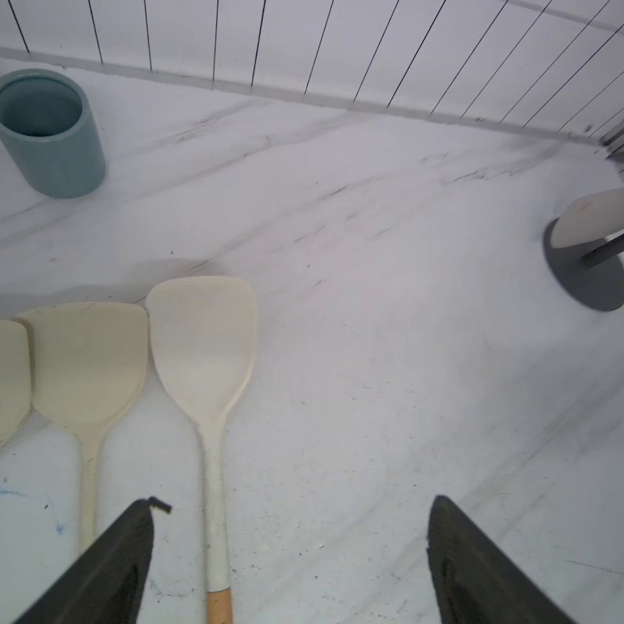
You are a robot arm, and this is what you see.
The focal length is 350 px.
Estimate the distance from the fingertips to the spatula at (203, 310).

Roughly 8.6 inches.

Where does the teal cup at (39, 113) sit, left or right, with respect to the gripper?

Left.

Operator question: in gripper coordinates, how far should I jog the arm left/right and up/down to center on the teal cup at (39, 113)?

Left: 8.5 inches; up: 3.8 inches.

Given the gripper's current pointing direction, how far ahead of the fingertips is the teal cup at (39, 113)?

Roughly 11.7 inches.

